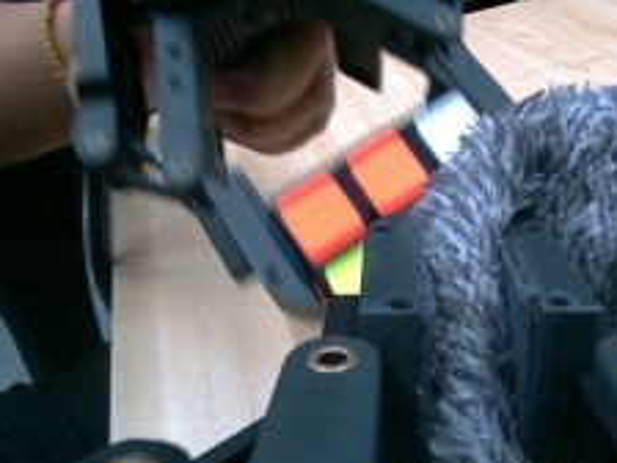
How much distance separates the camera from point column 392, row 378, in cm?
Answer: 7.5 centimetres.
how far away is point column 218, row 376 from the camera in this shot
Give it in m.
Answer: 0.271 metres.
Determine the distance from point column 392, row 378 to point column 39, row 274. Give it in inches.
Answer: 17.4 inches.
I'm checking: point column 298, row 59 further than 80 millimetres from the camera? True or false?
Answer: True.
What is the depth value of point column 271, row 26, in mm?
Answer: 195 millimetres.
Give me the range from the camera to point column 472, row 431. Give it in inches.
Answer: 3.1 inches.
